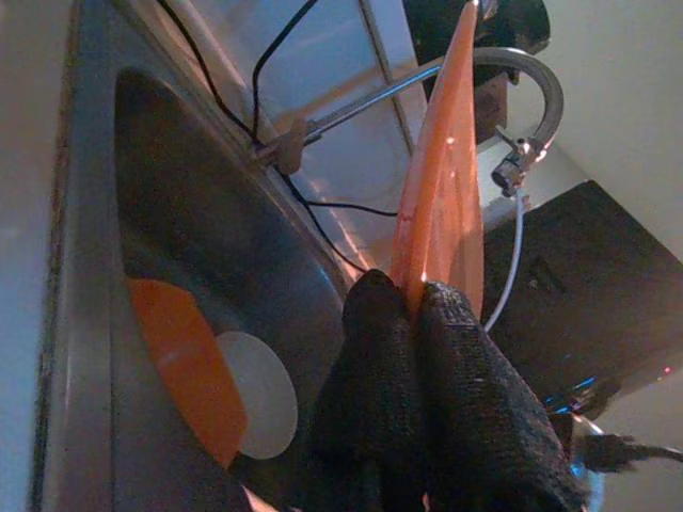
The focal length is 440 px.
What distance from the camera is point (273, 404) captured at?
0.567 metres

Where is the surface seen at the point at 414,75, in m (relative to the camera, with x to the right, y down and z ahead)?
(0.080, -0.209, 0.497)

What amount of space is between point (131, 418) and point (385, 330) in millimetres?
124

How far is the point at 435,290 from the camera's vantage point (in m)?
0.085

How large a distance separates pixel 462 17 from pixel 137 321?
0.547ft

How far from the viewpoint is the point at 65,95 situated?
0.653 feet

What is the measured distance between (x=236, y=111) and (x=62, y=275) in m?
0.413

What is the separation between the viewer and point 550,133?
1.440 feet

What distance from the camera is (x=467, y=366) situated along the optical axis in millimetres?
66

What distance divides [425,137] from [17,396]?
0.435 feet

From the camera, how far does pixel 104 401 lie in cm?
14.5

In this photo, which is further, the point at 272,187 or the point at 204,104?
the point at 272,187

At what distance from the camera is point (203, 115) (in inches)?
16.41

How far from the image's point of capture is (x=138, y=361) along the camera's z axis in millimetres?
167

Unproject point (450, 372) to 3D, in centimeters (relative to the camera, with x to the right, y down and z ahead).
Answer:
(1.6, 1.8, 6.6)

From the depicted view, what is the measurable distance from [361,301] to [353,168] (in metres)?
0.594

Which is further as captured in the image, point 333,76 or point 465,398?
point 333,76

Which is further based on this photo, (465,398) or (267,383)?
(267,383)

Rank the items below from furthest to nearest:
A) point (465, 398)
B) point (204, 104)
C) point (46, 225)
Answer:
point (204, 104) > point (46, 225) > point (465, 398)

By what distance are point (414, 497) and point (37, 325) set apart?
0.428ft

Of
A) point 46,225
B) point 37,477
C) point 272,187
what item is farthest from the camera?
point 272,187

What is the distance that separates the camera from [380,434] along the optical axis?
0.059 m

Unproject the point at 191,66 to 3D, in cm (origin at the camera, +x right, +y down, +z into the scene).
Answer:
(-15.6, -19.2, 43.4)
